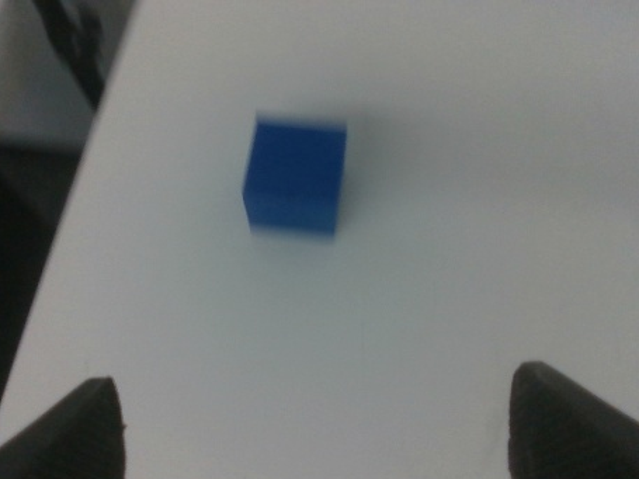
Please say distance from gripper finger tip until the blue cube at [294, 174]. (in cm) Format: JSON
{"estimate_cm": 21.5}
